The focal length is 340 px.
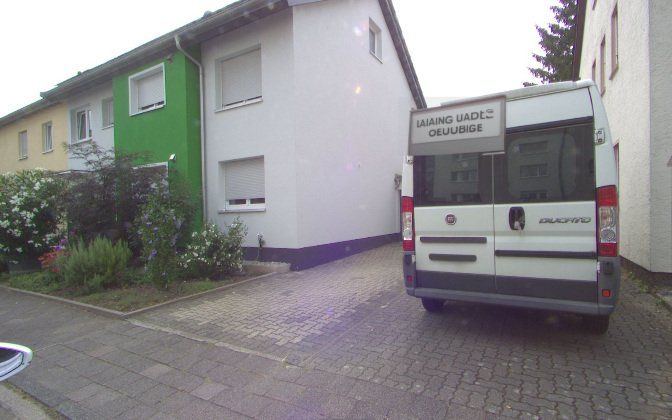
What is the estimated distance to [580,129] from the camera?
3.12 metres

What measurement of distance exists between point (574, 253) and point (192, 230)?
720cm

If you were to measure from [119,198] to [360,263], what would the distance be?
231 inches

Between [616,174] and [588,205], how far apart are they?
317 millimetres

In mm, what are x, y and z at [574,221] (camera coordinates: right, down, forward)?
(2170, 47, 3132)

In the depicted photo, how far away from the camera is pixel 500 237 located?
3488 mm

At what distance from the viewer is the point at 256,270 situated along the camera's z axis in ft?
25.5

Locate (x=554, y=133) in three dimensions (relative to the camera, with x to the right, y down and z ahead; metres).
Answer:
(2.04, -0.74, 3.22)

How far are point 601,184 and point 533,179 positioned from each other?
529 mm

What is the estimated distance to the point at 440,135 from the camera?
383 cm

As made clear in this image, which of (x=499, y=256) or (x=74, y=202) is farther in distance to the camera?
(x=74, y=202)

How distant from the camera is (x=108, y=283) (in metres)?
6.66

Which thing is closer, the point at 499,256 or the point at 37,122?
the point at 499,256

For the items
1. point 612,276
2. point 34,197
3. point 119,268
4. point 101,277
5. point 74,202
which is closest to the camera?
point 612,276

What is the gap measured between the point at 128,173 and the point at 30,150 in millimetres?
11835

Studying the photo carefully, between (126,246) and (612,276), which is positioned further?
(126,246)

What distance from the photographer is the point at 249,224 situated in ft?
29.0

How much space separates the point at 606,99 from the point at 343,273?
5634 millimetres

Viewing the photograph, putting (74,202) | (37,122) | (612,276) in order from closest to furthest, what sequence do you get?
1. (612,276)
2. (74,202)
3. (37,122)

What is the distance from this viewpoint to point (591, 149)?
3.06 meters

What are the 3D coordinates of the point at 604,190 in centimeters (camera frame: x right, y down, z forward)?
(235, -22, 300)

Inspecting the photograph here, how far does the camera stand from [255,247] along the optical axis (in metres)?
8.69

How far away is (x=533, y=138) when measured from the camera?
10.8 feet
